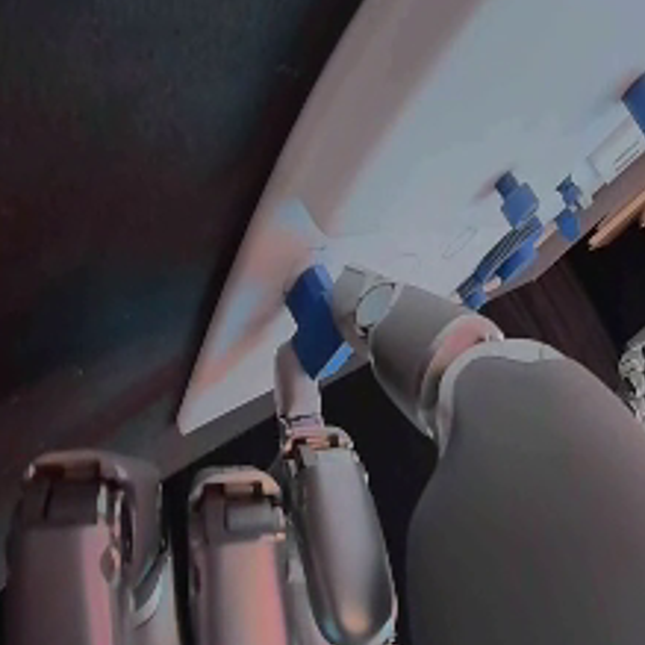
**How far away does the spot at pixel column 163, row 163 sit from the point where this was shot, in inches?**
~3 inches

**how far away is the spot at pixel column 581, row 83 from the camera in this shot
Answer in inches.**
~4 inches

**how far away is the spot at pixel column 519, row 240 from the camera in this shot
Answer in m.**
~0.26 metres

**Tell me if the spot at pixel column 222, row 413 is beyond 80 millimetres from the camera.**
Yes

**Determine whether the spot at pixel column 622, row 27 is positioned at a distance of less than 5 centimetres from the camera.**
No

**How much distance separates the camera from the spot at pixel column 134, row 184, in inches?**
~3 inches

